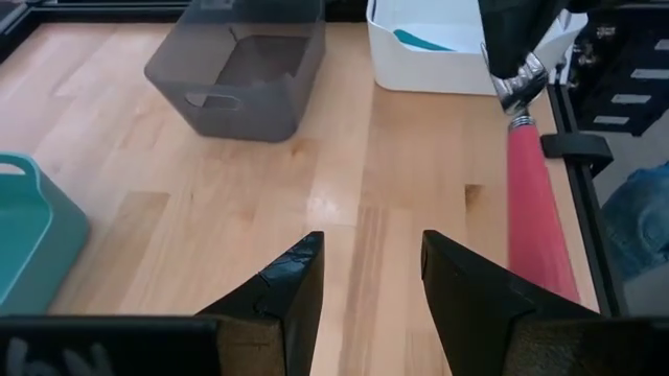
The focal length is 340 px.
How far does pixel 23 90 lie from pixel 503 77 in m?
0.575

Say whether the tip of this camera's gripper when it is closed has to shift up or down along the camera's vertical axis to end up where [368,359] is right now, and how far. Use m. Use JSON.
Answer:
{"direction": "down", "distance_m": 0.104}

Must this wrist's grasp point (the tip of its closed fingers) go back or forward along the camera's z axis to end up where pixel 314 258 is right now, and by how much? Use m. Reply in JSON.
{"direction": "back", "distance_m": 0.024}

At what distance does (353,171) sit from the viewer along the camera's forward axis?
0.332 m

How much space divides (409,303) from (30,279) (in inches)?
11.52

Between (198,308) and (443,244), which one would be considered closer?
(443,244)

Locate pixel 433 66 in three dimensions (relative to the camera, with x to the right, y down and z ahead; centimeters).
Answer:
(9.7, -12.6, 34.0)

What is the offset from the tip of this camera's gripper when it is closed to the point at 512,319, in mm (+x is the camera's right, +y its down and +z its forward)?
(20, 3, -52)

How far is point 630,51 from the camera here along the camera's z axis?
421mm

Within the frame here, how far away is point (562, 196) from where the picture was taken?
0.297 m

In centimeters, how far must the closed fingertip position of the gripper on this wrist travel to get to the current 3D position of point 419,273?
18.3

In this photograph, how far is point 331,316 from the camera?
0.265 metres

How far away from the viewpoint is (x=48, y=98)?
0.434 meters

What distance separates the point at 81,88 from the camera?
17.27 inches

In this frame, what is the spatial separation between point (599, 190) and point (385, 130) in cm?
20.2

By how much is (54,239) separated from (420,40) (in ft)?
1.380

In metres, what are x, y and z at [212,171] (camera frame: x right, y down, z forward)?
(-0.128, -0.020, 0.349)

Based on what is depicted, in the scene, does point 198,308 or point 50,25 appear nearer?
point 198,308

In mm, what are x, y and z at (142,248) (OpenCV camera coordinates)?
(-179, 52, 311)

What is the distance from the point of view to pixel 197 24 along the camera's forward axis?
1.232 ft

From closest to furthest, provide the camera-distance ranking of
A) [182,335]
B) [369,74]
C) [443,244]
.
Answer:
[182,335]
[443,244]
[369,74]

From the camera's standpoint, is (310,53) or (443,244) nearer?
(443,244)

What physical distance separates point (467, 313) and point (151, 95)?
0.457m

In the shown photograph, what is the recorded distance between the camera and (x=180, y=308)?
27.9cm

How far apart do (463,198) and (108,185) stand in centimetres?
35.7

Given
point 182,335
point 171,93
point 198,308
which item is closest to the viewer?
point 182,335

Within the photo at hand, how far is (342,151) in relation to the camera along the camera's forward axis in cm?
34.6
